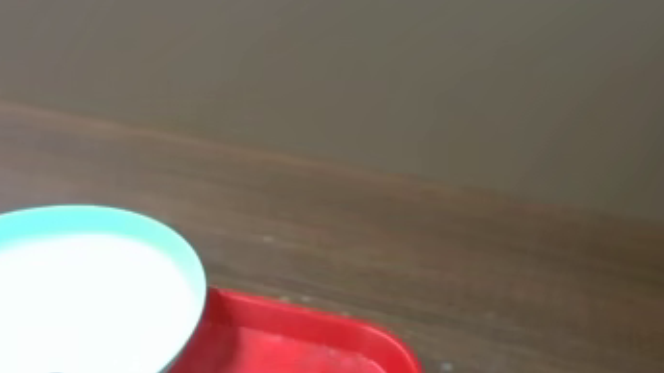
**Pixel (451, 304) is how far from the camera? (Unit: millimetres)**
About 439 millimetres

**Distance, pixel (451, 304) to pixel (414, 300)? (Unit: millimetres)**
About 26 millimetres

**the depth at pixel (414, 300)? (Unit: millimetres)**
About 441 millimetres

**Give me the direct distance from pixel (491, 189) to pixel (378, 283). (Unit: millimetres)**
About 213 millimetres

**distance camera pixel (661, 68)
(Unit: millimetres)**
About 525 millimetres

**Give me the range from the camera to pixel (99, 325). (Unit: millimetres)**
About 382 millimetres

